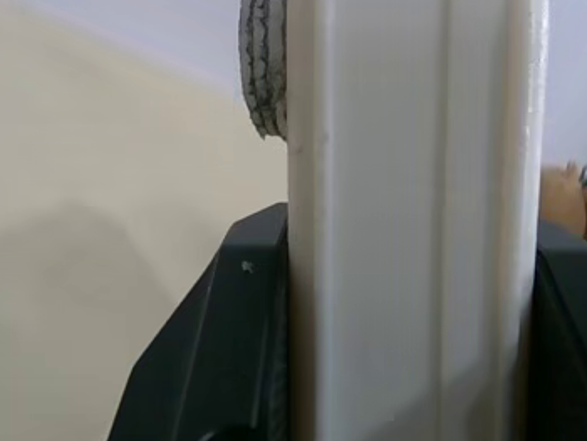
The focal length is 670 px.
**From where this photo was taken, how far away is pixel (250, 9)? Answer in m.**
0.078 m

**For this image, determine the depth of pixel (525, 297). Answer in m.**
0.070 m

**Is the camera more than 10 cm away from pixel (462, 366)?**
nope

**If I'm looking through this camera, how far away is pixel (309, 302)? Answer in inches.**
2.8 in

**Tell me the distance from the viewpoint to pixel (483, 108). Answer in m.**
0.068 m

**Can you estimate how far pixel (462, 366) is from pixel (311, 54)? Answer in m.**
0.037 m

